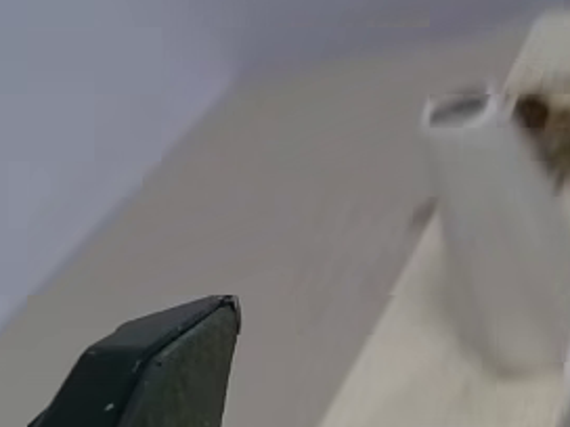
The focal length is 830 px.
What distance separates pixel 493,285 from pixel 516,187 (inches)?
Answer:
2.1 inches
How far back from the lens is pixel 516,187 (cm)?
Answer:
37.7 centimetres
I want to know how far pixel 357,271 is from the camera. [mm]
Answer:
566 millimetres
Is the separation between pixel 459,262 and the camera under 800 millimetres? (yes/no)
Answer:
yes
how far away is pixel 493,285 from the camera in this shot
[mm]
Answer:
399 millimetres
